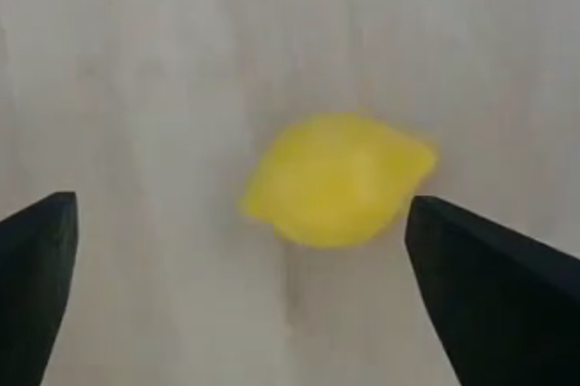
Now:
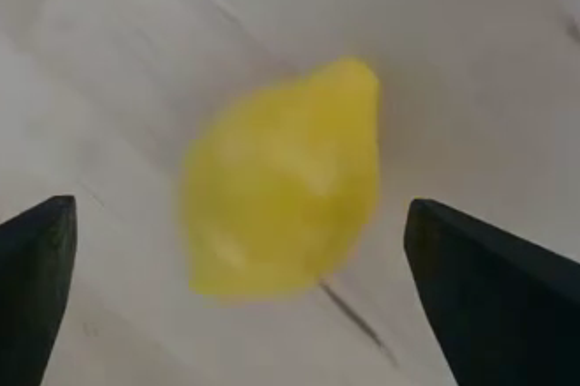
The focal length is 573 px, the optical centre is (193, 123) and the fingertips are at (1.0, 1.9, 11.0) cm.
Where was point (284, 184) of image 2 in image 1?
[346, 181]
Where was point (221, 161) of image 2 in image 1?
[303, 147]
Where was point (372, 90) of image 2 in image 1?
[429, 166]
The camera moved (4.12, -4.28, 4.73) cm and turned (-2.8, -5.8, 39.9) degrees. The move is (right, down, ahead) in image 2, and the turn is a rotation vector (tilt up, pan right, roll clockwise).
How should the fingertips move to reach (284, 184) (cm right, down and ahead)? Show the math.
Same point in image 1: (346, 181)
Lens distortion: small
Corrected for the turn = (346, 181) rotated by (2.8, 5.8, -39.9) degrees = (398, 21)
Shift in y = 21 − 184 = -163 px
Pixels from centre = 21 − 123 = -102 px
Depth = (focal length × move down − pixels from centre × move ahead) ÷ shift = (573 × (-4.28) − (-102) × 4.73) ÷ (-163) = (-2452.44 − (-482.46)) ÷ (-163) = -1969.98 ÷ (-163) = 12.1 cm
Right of the camera = (x − centre x) × depth ÷ focal length = (284 − 193) × 12.1 ÷ 573 = 1.9 cm
Down from the camera = (y − centre y) × depth ÷ focal length = (184 − 123) × 12.1 ÷ 573 = 1.3 cm
Offset = (right, down, depth) − fingertips = (1.9, 1.3, 12.1) − (1.0, 1.9, 11.0) = (0.9, -0.6, 1.1) cm
Would closing now pinch that exact spot? maybe
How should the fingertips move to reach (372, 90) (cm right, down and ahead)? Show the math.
Same point in image 1: (429, 166)
Lens distortion: small
Corrected for the turn = (429, 166) rotated by (2.8, 5.8, -39.9) degrees = (458, -48)
Shift in y = -48 − 90 = -138 px
Pixels from centre = -48 − 123 = -171 px
Depth = (focal length × move down − pixels from centre × move ahead) ÷ shift = (573 × (-4.28) − (-171) × 4.73) ÷ (-138) = (-2452.44 − (-808.83)) ÷ (-138) = -1643.61 ÷ (-138) = 11.9 cm
Right of the camera = (x − centre x) × depth ÷ focal length = (372 − 193) × 11.9 ÷ 573 = 3.7 cm
Down from the camera = (y − centre y) × depth ÷ focal length = (90 − 123) × 11.9 ÷ 573 = -0.7 cm
Offset = (right, down, depth) − fingertips = (3.7, -0.7, 11.9) − (1.0, 1.9, 11.0) = (2.7, -2.6, 0.9) cm
Would closing now pinch that exact spot? no
